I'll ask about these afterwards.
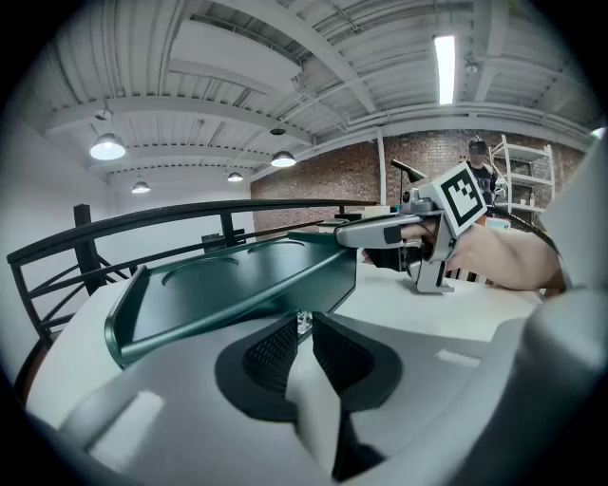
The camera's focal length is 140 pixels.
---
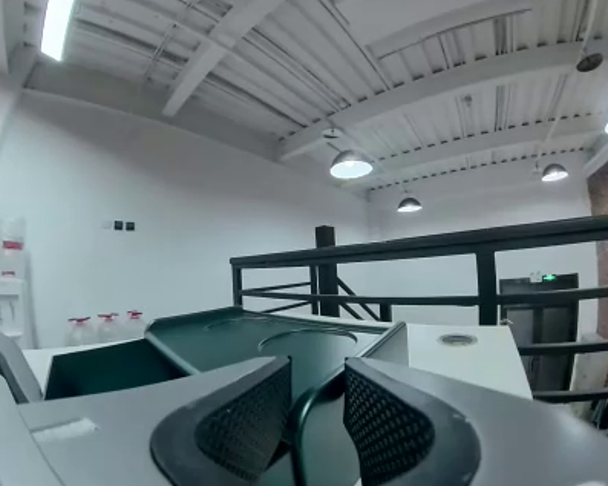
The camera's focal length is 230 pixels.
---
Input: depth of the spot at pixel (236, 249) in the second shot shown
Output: 2.98 m
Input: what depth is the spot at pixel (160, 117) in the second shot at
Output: 2.26 m
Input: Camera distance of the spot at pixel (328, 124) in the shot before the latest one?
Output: 2.74 m
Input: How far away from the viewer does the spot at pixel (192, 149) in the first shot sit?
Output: 2.79 m
